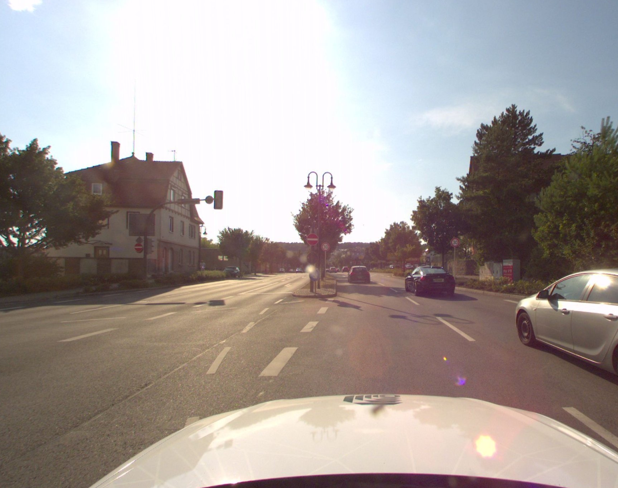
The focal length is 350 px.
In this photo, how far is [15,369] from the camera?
5968 millimetres

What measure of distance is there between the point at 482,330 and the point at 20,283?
81.7 feet

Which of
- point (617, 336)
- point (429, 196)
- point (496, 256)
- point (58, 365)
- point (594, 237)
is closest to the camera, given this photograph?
point (617, 336)

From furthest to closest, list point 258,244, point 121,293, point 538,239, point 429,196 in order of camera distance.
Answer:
point 258,244 → point 429,196 → point 121,293 → point 538,239

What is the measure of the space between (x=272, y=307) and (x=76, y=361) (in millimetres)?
7048

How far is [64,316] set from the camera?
42.5ft

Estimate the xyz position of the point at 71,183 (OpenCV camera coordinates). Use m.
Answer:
(-15.06, -3.81, 25.82)

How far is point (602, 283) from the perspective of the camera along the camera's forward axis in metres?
3.97

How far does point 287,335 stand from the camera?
760cm

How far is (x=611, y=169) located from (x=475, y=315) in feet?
29.9

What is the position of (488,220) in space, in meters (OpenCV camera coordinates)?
(13.05, -1.69, 23.37)

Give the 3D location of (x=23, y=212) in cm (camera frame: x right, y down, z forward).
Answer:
(-1529, -163, 2215)

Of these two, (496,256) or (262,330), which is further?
(496,256)

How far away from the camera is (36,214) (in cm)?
2249

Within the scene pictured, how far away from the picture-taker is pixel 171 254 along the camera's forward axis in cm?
3711

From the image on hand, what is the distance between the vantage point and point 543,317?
5.10 meters

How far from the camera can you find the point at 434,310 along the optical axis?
34.3ft

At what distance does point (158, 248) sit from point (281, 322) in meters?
27.7

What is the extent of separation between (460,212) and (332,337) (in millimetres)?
20530

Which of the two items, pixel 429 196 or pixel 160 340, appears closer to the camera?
pixel 160 340

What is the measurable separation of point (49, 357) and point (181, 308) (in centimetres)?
703

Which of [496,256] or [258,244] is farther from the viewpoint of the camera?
[258,244]

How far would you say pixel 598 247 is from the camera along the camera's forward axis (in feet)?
42.7
